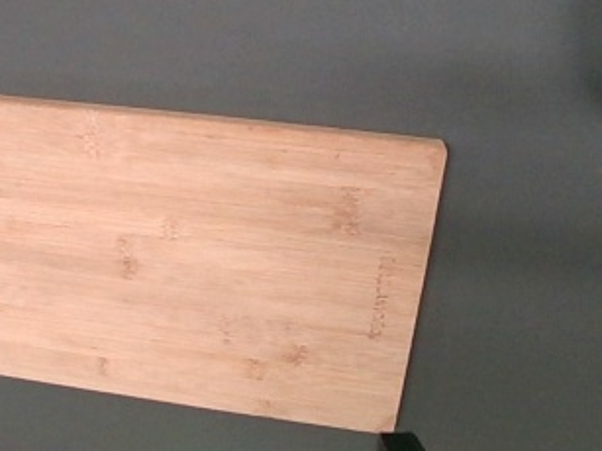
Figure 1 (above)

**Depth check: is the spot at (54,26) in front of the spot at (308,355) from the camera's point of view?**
Yes.

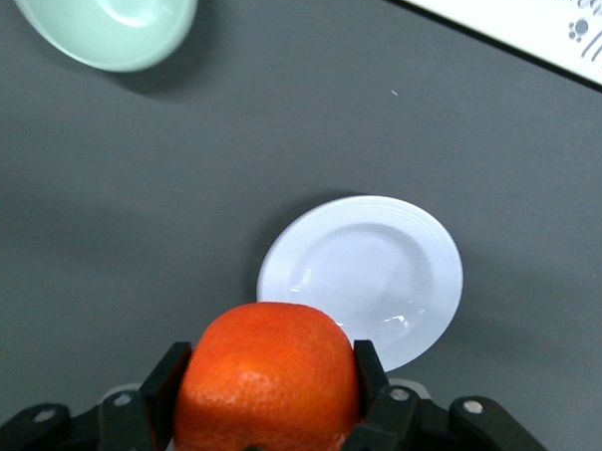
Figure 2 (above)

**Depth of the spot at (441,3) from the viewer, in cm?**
35.7 cm.

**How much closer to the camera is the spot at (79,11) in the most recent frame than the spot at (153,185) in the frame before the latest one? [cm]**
19.9 cm.

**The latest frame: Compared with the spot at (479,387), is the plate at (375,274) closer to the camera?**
Yes.

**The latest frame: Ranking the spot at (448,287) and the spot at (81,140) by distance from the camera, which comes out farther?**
The spot at (448,287).

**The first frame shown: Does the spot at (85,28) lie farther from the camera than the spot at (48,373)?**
No.

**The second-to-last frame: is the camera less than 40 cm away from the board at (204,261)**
No.

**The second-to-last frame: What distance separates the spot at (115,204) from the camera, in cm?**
53.4 cm.

